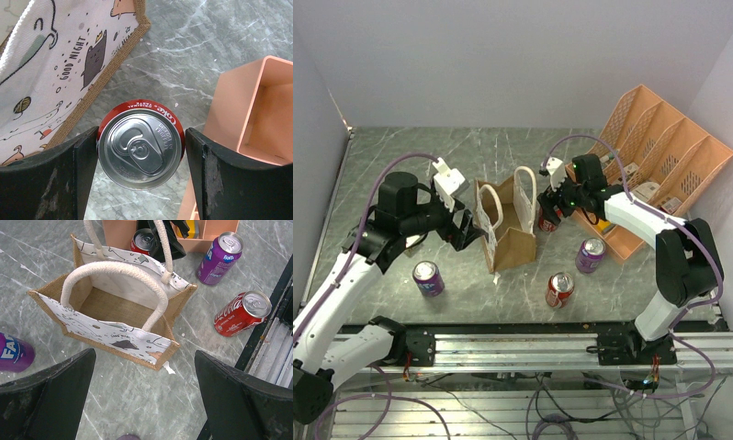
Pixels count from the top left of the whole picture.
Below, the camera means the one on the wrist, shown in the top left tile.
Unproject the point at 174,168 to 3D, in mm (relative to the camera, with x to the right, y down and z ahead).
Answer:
(16, 39, 116)

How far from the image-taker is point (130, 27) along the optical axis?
20.7cm

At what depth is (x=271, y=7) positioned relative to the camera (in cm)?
22.7

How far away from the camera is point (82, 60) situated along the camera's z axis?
0.139 meters

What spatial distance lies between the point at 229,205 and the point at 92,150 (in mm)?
87

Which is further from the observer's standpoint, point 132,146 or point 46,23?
point 132,146

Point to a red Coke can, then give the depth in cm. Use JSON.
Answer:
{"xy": [141, 144], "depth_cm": 11.5}

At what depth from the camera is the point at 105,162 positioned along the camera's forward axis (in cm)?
11.5

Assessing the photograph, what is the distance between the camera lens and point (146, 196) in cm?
23.5

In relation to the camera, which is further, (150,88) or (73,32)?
(150,88)

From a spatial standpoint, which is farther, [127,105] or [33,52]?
[127,105]

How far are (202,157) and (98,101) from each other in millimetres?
159

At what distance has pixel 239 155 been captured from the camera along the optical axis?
9.0 centimetres

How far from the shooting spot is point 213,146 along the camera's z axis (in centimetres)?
10.2

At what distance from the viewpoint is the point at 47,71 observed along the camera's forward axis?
10.4 centimetres

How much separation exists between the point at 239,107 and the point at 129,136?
0.104m

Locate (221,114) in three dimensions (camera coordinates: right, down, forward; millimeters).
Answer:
(77, 6, 192)

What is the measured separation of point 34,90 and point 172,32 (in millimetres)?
178
